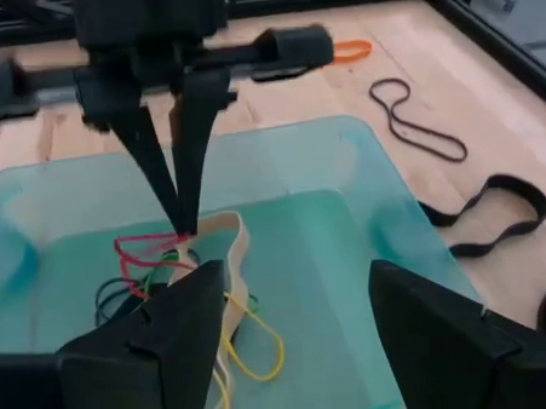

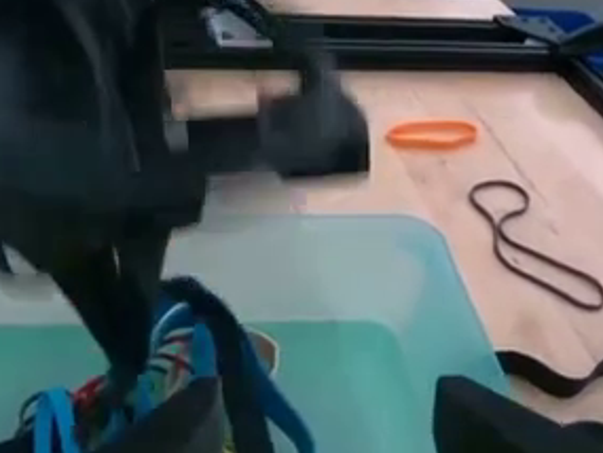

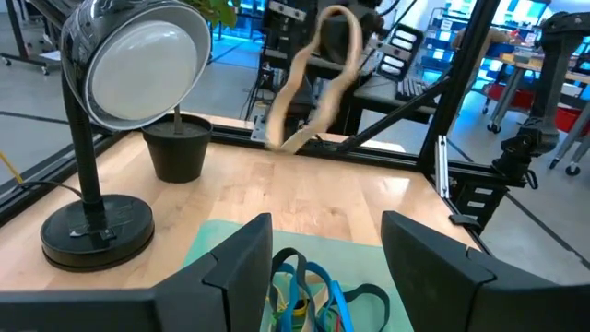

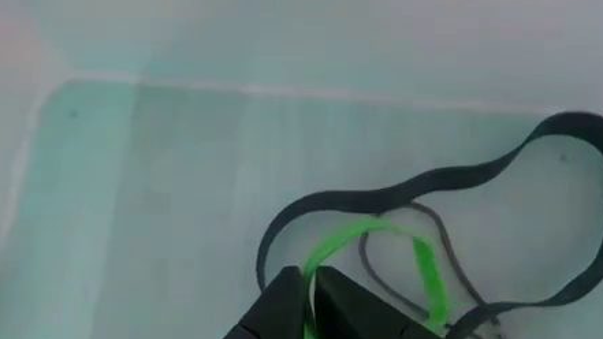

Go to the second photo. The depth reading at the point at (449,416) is 10 centimeters.
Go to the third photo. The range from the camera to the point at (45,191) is 46 centimeters.
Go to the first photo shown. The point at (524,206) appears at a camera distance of 32 centimeters.
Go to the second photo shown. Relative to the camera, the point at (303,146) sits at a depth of 20 centimeters.
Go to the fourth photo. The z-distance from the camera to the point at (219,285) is 16 centimeters.
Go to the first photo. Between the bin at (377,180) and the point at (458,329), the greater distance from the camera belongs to the bin at (377,180).
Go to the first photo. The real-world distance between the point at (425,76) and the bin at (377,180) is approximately 23 centimeters.
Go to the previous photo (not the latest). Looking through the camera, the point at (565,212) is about 272 centimeters away.
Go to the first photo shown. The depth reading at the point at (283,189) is 31 centimeters.
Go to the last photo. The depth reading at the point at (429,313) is 16 centimeters.
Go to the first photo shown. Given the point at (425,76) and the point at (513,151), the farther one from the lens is the point at (425,76).
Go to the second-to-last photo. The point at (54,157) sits 221 centimeters from the camera.
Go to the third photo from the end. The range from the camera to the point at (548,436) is 8 centimeters.
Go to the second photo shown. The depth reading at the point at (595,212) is 50 centimeters.
